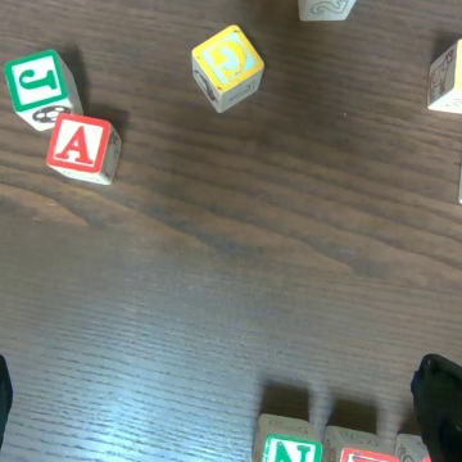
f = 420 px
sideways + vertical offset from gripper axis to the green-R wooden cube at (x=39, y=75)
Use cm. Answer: left: 9.2 centimetres, up: 5.0 centimetres
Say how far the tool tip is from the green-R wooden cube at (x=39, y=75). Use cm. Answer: 20.0 centimetres
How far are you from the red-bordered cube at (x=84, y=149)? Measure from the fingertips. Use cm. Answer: 16.3 centimetres
